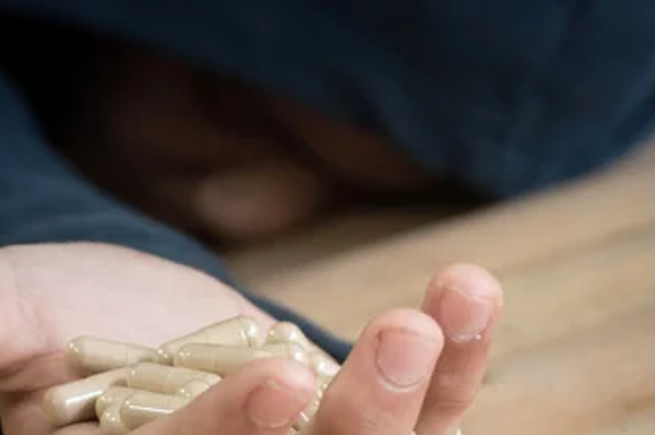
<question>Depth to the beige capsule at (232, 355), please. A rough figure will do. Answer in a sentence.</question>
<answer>The beige capsule at (232, 355) lies at roughly 35 cm from the camera.</answer>
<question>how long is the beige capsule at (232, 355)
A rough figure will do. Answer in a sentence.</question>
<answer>The longest measurement of the beige capsule at (232, 355) is around 2 cm.</answer>
